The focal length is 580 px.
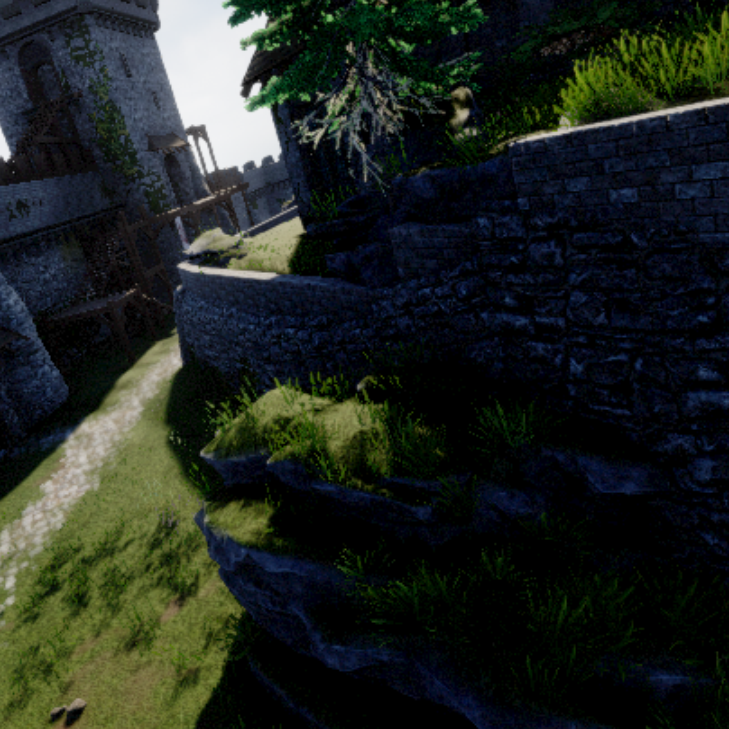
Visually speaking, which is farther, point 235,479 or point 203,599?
point 203,599

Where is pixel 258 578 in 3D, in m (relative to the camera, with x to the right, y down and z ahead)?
(-1.62, 3.15, 8.85)

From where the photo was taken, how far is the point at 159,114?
42.2m

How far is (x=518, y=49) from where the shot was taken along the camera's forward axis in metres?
11.3

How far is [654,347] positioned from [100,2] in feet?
140

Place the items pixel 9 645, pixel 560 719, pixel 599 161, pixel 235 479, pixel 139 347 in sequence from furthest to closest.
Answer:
pixel 139 347 > pixel 9 645 > pixel 235 479 > pixel 599 161 > pixel 560 719

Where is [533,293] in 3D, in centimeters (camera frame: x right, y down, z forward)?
(233, -105, 844)

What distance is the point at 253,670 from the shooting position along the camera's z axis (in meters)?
9.74

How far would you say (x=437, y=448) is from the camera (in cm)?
849

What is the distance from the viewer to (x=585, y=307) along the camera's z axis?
7894 mm

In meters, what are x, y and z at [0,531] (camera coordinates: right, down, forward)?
(-10.74, 4.88, 16.41)

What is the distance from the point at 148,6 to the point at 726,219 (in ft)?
162

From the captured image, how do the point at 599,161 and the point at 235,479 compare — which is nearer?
the point at 599,161

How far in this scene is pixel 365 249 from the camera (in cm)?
1243

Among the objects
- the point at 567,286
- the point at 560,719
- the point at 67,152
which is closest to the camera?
the point at 560,719

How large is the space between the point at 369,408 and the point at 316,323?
537 cm

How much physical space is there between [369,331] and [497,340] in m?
3.65

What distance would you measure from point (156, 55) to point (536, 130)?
145 feet

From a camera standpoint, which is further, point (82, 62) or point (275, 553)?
point (82, 62)

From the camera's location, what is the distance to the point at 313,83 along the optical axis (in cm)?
940

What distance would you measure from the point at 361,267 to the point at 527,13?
831 cm

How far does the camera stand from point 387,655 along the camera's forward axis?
7.41 m

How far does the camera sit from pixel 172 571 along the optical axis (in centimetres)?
1310
